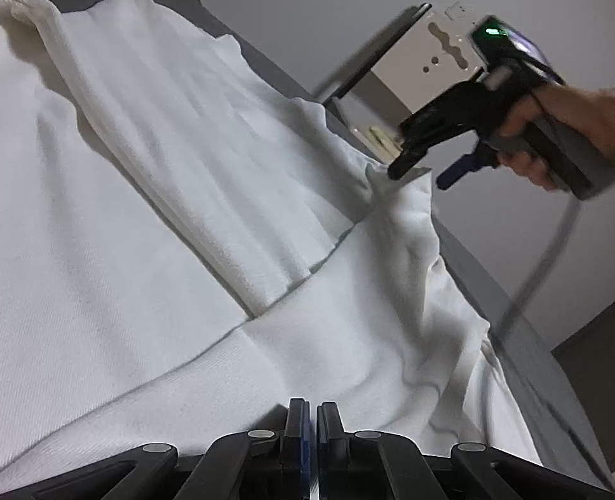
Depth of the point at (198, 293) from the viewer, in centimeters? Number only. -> 16.5
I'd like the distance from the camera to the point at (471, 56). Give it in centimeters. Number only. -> 161.0
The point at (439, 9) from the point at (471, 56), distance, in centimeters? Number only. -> 21.5
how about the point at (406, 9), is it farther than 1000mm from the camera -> Yes.
